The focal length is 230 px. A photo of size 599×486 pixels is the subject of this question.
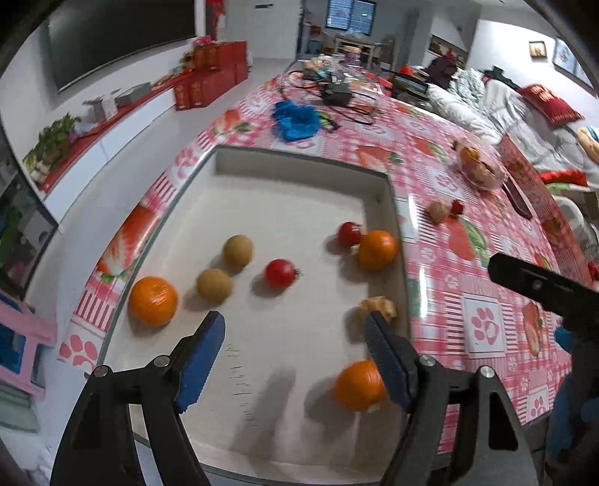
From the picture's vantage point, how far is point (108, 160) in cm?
106.2

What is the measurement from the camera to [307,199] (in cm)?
24.5

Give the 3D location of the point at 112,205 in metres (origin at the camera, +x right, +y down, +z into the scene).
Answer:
(-0.977, -0.272, 0.933)

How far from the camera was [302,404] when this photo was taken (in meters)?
0.135

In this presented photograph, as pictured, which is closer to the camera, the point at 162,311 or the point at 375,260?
the point at 162,311

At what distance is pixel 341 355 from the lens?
0.515 ft

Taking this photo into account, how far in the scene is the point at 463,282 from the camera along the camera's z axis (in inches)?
8.03

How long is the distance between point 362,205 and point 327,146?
0.133 meters

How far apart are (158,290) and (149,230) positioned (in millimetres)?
86

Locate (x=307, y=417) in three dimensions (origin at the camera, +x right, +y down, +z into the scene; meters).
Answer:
(0.009, 0.111, 0.129)

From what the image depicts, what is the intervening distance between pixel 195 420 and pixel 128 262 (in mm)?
148

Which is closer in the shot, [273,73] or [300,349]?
[300,349]

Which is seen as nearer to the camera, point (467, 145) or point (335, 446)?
point (335, 446)

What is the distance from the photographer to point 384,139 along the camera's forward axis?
0.358 m

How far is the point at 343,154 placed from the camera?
31.0 cm

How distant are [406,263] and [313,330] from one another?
0.296 ft

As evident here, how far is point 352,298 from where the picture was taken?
0.604ft

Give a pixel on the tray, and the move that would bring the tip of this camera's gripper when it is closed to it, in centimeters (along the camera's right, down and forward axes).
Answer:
(300, 164), offset (0.7, -13.7, 11.5)
